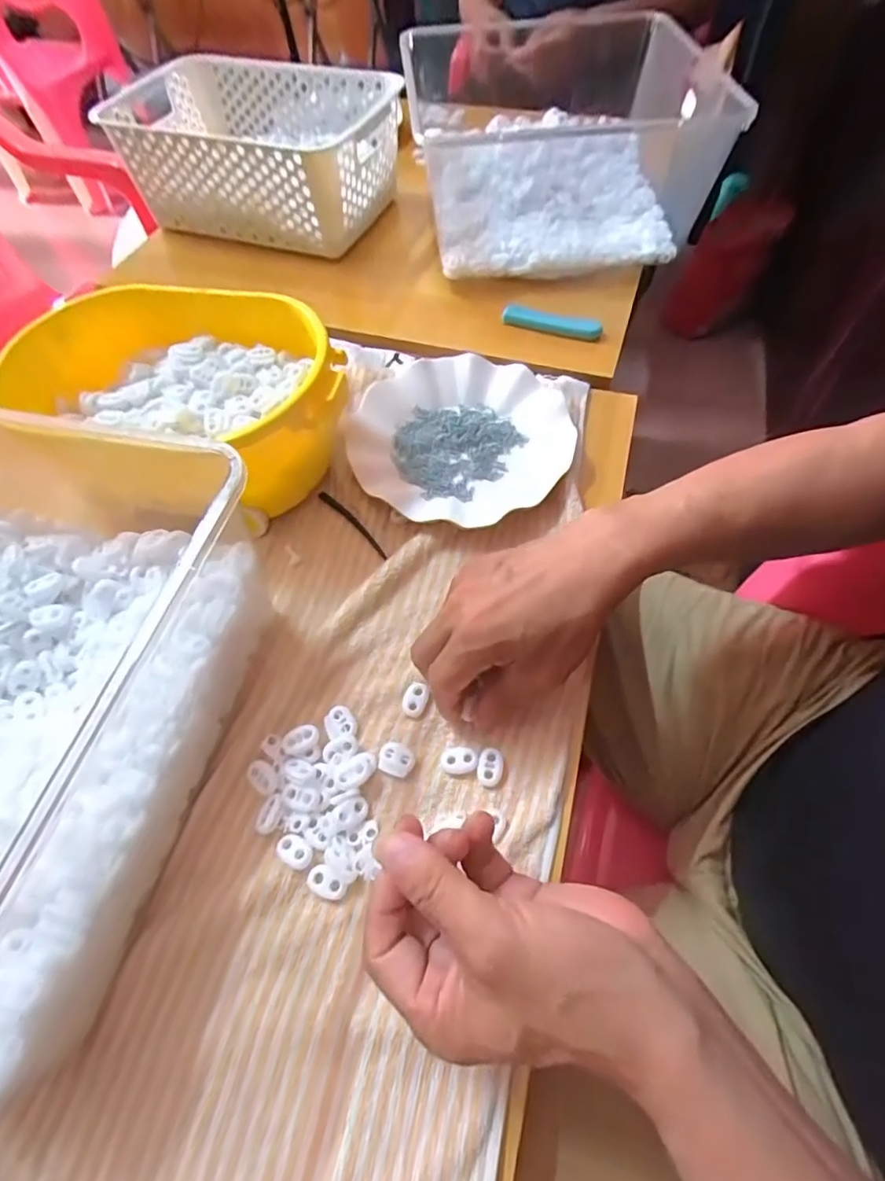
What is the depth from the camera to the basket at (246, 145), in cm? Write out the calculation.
Edge pixels: (89, 119), (398, 149)
True size across the view ~ 36.5 cm
Apparent size = sqrt((398 - 89)**2 + (149 - 119)**2) = 310 px
Focal length ~ 530 px
Distance from the camera = focal length * true size / apparent size = 530 * 36.5 / 310 = 62.4 cm
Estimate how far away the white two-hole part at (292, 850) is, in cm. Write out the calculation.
Edge pixels: (275, 852), (313, 852)
True size across the view ~ 2.1 cm
Apparent size = 313 - 275 = 38 px
Distance from the camera = focal length * true size / apparent size = 530 * 2.1 / 38 = 29.3 cm
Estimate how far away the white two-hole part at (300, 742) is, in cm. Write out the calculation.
Edge pixels: (281, 741), (319, 741)
True size across the view ~ 2.3 cm
Apparent size = 319 - 281 = 38 px
Distance from the camera = focal length * true size / apparent size = 530 * 2.3 / 38 = 32.1 cm
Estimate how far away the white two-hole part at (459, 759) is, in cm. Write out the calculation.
Edge pixels: (440, 761), (478, 761)
True size across the view ~ 2.3 cm
Apparent size = 478 - 440 = 38 px
Distance from the camera = focal length * true size / apparent size = 530 * 2.3 / 38 = 32.1 cm
